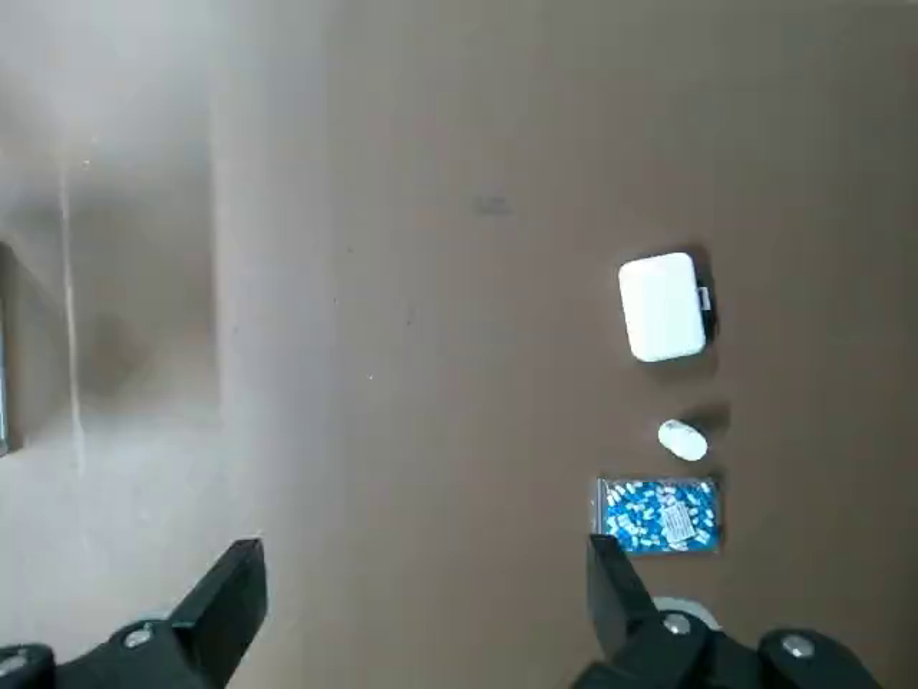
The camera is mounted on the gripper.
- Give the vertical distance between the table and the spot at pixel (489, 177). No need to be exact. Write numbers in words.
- Zero inches.
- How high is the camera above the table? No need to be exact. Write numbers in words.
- Twenty-four inches.
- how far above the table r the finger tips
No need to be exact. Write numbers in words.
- Eighteen inches.
